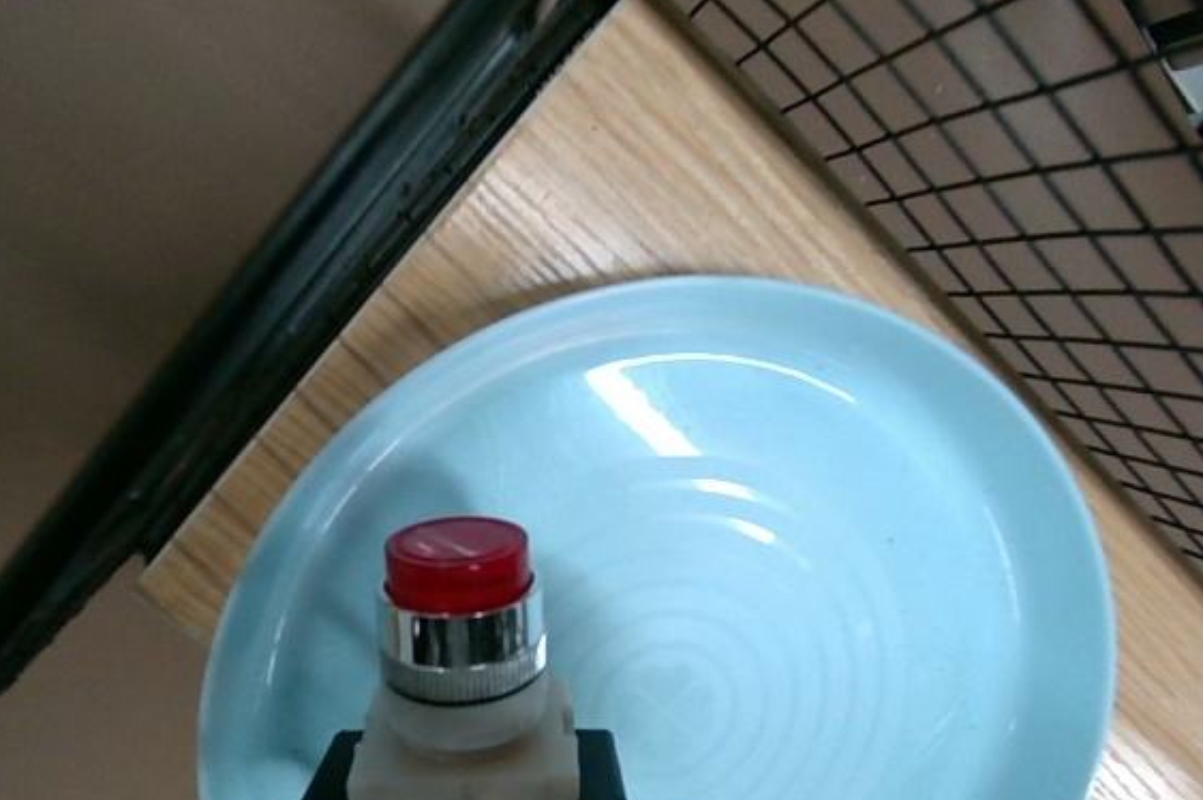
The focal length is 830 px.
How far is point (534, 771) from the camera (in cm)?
13.1
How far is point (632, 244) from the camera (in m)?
0.163
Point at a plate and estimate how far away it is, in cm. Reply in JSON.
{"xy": [823, 563], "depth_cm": 17.6}
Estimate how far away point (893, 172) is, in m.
0.329
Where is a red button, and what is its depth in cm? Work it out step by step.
Position in the image: (457, 563)
Edge pixels: (388, 565), (529, 565)
Span in pixels = 529 - 388 = 141 px
True span: about 2.2 cm
Depth = focal length * true span / span in pixels = 830 * 2.2 / 141 = 13.0 cm
